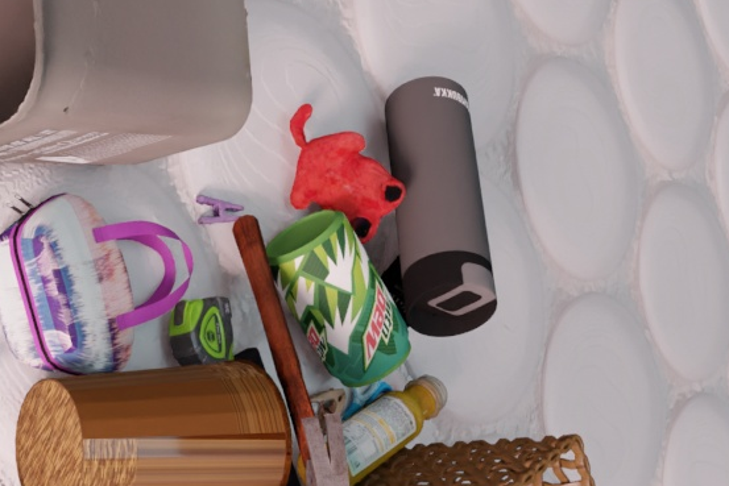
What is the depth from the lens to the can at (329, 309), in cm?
107.6
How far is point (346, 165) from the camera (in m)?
1.070
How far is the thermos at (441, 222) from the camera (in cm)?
113.2
